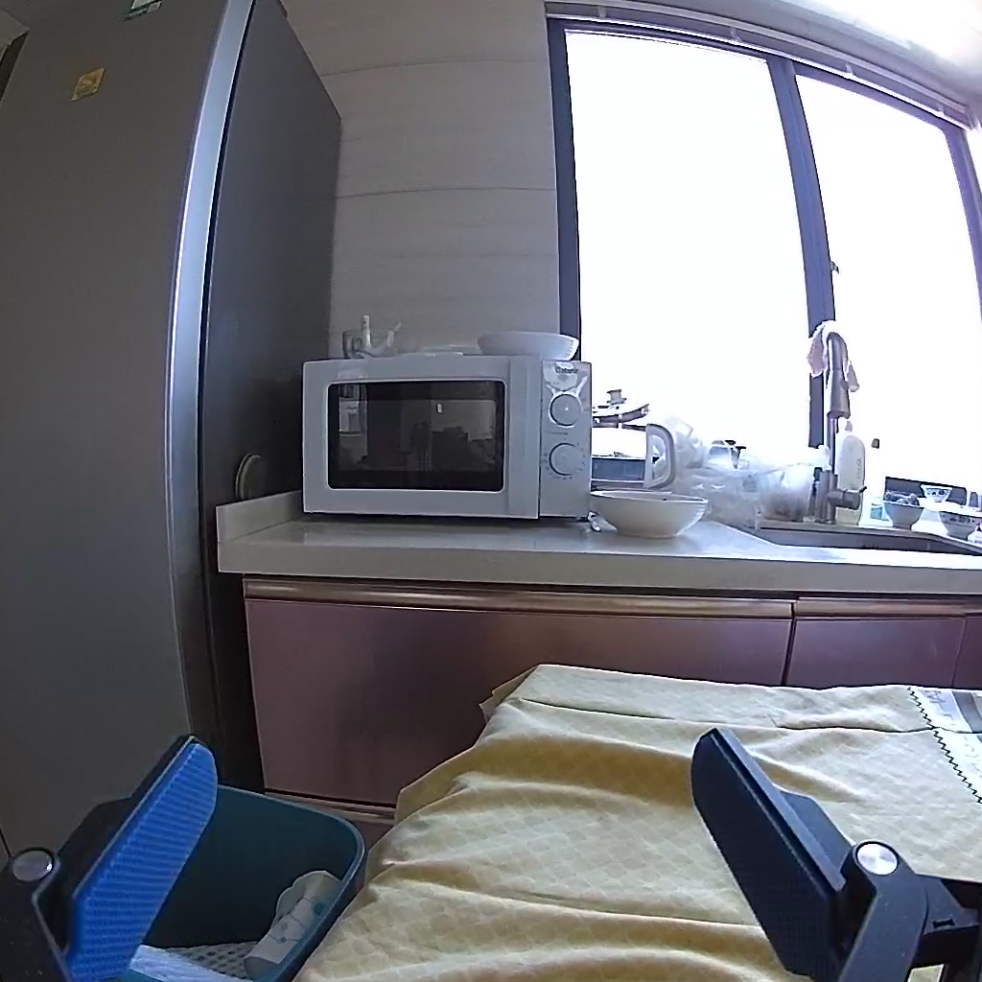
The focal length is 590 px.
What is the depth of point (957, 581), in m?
0.64
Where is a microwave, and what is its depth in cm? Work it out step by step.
Location: (410, 433)
Endpoints: (302, 431), (590, 438)
Apparent span = √((590 - 302)² + (438 - 431)²) = 288 px
Real span ≈ 44.6 cm
Depth = focal length × real span / apparent span = 590 × 44.6 / 288 = 91.4 cm
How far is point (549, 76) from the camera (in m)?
1.05
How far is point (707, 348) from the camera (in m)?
1.24
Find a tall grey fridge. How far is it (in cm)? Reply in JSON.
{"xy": [91, 299], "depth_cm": 58.6}
